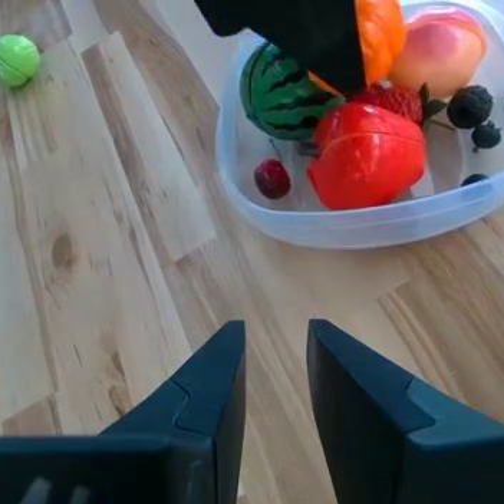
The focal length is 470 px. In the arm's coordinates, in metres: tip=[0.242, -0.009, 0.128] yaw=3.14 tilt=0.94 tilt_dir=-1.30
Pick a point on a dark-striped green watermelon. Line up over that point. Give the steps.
Dark-striped green watermelon: at (287, 105)
Spot straight below the gripper: (358, 439)
Error right in the picture ≈ -0.011 m
Error up in the picture ≈ 0.184 m
Picture right, in the arm's axes = (cos(yaw), sin(yaw)) = (cos(3.14), sin(3.14)) = (-1.000, 0.002)
Picture up, in the arm's axes = (-sin(yaw), cos(yaw)) = (-0.002, -1.000)
Move = error right × picture right + error up × picture up = -0.011 × (-1.000, 0.002) + 0.184 × (-0.002, -1.000) = (0.011, -0.184) m
New position = tip + move = (0.242, -0.009) + (0.011, -0.184) = (0.253, -0.193) m
Distance to move = √(0.011² + (-0.184)²) = 0.184 m
Lined up already (within 0.02 m)? 0.184 ≥ 0.02, so no
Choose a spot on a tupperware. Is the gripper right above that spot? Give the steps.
Tupperware: at (440, 206)
Spot straight below the gripper: (358, 439)
Error right in the picture ≈ 0.059 m
Error up in the picture ≈ 0.104 m
Picture right, in the arm's axes = (cos(yaw), sin(yaw)) = (cos(3.14), sin(3.14)) = (-1.000, 0.002)
Picture up, in the arm's axes = (-sin(yaw), cos(yaw)) = (-0.002, -1.000)
Move = error right × picture right + error up × picture up = 0.059 × (-1.000, 0.002) + 0.104 × (-0.002, -1.000) = (-0.059, -0.104) m
New position = tip + move = (0.242, -0.009) + (-0.059, -0.104) = (0.183, -0.113) m
Distance to move = √((-0.059)² + (-0.104)²) = 0.120 m
Lined up (within 0.02 m)? 0.120 ≥ 0.02, so no
